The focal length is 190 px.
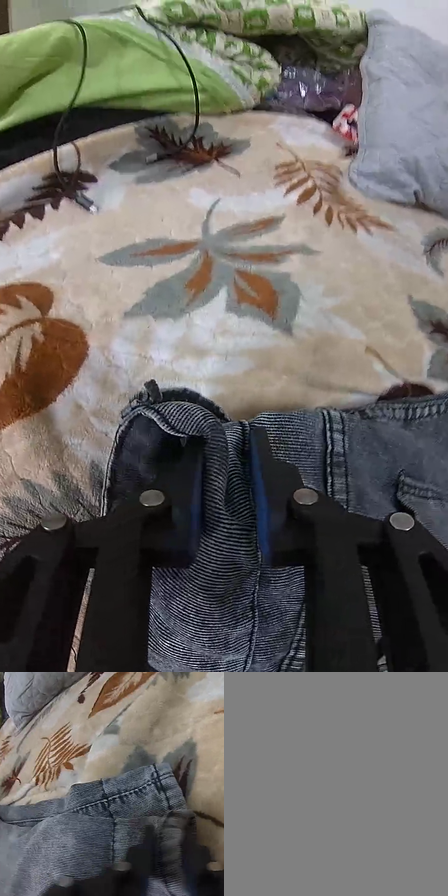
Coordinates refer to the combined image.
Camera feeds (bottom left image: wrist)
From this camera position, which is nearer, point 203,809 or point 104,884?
point 104,884

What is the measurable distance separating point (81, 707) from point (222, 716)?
0.890 ft

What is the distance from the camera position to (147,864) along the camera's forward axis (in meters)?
0.085

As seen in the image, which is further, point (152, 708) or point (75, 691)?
point (75, 691)

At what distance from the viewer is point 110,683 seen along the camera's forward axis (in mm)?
333

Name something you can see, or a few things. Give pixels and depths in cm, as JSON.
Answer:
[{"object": "pants", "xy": [46, 846], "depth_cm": 15.9}, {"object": "hem", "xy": [138, 786], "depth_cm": 14.6}]

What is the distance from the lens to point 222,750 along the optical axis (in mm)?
140

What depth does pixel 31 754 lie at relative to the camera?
0.385 meters

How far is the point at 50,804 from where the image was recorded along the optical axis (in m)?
0.235

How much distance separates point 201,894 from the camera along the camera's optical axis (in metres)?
0.062

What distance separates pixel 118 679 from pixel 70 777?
0.704ft

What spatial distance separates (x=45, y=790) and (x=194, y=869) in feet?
0.801

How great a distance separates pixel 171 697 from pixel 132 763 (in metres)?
0.098

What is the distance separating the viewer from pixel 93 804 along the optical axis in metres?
0.162

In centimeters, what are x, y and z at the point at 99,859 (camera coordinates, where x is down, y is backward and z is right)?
(5.6, -13.4, -1.2)

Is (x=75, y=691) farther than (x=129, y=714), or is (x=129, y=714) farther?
(x=75, y=691)

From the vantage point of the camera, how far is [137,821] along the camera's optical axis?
0.140 m

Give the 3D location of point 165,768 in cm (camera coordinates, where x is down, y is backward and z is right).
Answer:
(-1.2, -14.1, 4.2)
